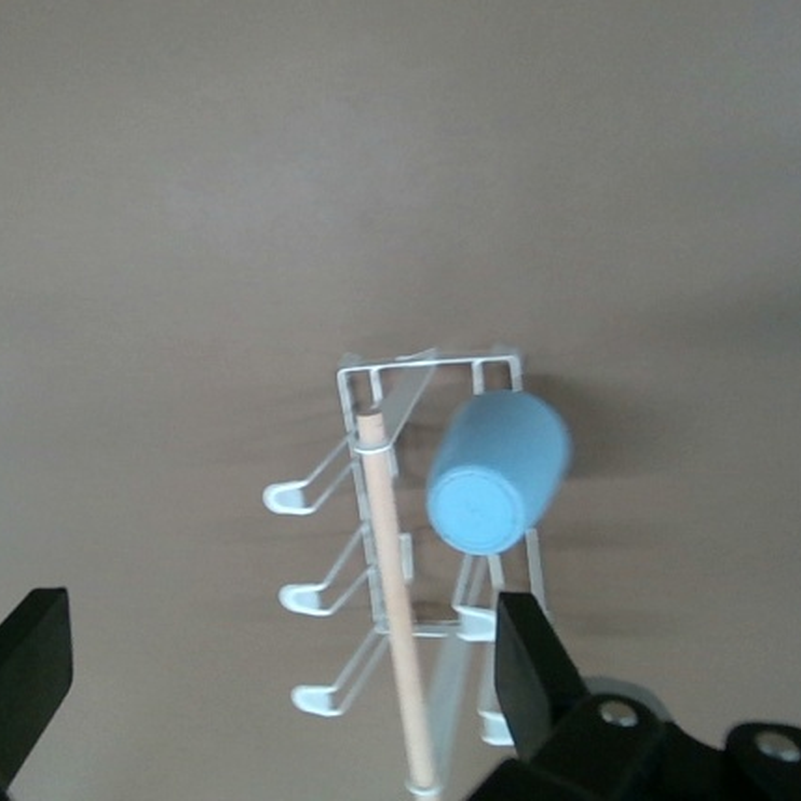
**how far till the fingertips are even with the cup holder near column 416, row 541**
40.6 cm.

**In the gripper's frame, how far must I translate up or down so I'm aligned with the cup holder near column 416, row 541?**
11.7 cm down.

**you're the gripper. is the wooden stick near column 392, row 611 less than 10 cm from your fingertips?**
No.

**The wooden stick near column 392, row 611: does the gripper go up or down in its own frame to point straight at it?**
Down.

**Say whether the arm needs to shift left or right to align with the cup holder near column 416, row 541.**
Right.

